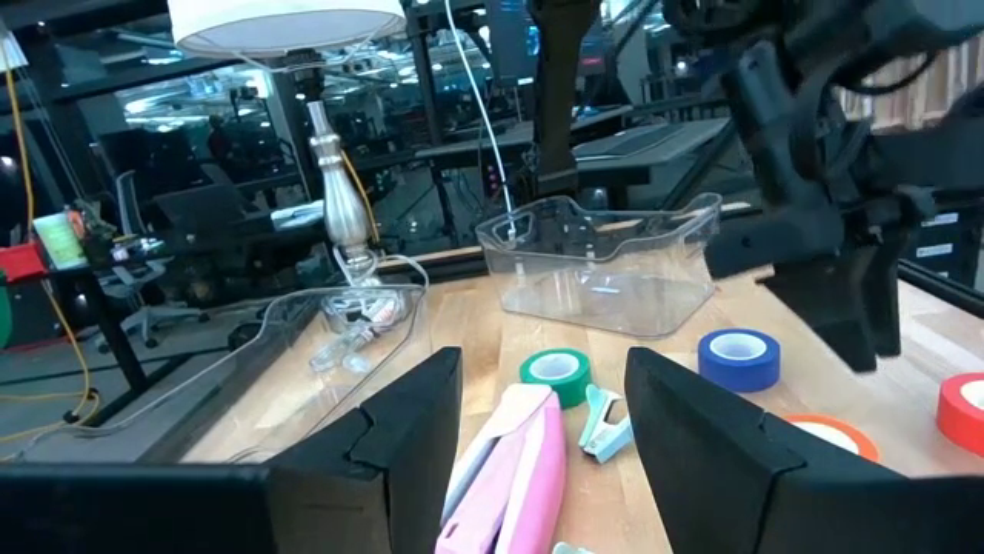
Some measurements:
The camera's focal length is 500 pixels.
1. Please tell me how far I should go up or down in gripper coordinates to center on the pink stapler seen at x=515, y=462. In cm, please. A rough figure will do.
16 down
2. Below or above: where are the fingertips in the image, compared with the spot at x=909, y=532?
Above.
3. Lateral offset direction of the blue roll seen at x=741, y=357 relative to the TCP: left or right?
right
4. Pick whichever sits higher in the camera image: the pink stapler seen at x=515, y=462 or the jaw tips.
The jaw tips.
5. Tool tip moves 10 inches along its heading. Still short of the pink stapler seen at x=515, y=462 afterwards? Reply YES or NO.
NO.
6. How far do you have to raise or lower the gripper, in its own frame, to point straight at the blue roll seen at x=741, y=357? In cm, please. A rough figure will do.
14 down
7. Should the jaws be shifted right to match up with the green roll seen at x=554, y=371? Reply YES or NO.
YES.
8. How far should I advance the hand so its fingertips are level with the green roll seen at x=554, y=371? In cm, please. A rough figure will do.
28
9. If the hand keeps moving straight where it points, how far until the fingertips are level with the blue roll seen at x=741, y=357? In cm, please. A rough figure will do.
26
